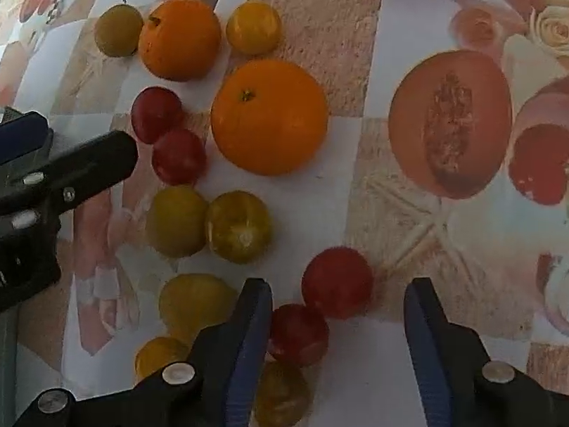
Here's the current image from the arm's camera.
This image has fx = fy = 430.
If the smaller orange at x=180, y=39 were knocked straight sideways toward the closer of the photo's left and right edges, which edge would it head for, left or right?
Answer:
Left.
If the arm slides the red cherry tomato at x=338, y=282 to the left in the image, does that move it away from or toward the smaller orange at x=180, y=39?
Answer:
Toward.
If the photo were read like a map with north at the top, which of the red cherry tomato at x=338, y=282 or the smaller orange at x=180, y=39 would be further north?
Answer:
The smaller orange.
